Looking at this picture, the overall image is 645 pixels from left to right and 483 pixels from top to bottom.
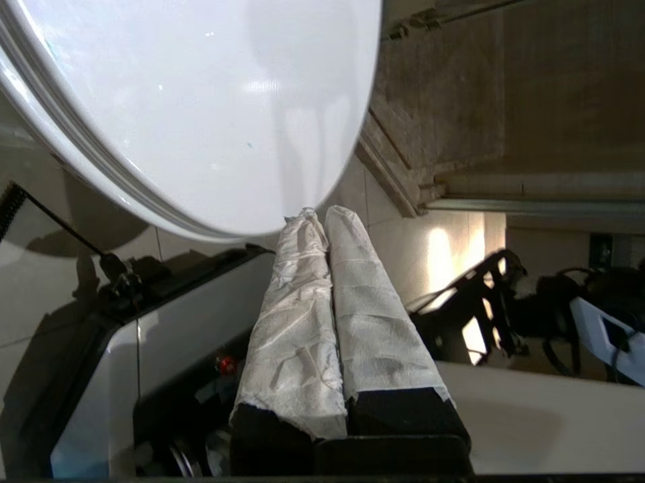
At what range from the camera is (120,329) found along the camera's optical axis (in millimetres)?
483

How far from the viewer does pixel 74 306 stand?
680 millimetres

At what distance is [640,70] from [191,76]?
5.045ft

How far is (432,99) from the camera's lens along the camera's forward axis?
4.523 ft

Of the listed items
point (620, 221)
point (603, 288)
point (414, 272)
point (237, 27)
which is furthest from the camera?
point (414, 272)

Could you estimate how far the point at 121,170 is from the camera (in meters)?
0.277

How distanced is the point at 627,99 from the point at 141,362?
1565 mm

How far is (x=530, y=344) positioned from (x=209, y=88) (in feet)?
1.764

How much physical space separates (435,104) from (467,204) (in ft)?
1.076

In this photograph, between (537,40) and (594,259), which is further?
(537,40)

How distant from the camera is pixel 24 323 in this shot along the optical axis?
0.628 metres

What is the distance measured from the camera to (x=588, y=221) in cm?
114.0

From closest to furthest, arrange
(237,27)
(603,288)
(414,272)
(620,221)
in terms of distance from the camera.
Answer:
(237,27) → (603,288) → (620,221) → (414,272)

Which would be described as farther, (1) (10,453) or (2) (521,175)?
(2) (521,175)

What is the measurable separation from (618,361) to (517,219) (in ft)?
2.486

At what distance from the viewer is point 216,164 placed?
12.75 inches

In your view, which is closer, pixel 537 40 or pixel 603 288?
pixel 603 288

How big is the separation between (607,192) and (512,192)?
21.2 cm

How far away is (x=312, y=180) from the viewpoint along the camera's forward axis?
0.404 m

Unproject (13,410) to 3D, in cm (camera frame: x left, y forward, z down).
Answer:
(47.3, 62.4, 25.9)

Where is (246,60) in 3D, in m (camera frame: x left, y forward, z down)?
(0.059, 0.337, -0.140)

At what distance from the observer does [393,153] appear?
1.253 meters

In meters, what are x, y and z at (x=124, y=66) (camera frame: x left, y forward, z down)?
(0.123, 0.264, -0.109)
